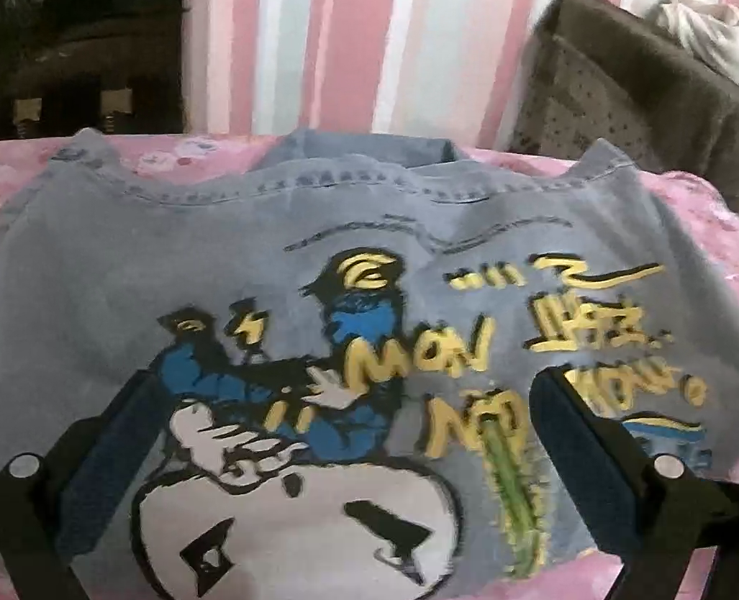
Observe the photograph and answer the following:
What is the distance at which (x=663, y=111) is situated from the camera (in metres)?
0.50

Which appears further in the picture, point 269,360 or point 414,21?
point 414,21

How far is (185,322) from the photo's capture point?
159mm

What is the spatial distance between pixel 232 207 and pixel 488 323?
126 mm

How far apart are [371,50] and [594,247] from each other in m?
0.68

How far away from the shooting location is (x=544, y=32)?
2.398ft

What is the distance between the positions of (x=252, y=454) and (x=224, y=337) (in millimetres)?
48

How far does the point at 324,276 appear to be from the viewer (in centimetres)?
17.8

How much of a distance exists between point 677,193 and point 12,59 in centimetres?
82.1

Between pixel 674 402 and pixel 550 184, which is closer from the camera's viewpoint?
pixel 674 402

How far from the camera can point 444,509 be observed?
12.2 cm

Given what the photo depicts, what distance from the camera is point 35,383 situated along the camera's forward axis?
140mm

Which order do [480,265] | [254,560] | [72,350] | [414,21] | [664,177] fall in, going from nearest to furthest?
[254,560]
[72,350]
[480,265]
[664,177]
[414,21]

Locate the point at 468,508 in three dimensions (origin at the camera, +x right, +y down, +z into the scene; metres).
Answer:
(0.031, 0.064, 0.123)

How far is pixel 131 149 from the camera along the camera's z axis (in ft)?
1.07

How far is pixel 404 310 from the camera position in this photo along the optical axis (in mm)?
171

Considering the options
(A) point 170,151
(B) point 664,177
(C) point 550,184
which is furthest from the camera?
(B) point 664,177

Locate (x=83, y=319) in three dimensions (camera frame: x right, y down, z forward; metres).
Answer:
(-0.117, 0.011, 0.155)

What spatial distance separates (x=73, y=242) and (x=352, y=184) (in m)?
0.14

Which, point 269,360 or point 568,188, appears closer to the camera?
point 269,360

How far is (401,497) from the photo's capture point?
12.3 cm

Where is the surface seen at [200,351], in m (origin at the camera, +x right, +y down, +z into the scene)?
(-0.061, 0.020, 0.153)

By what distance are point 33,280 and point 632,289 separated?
288 mm
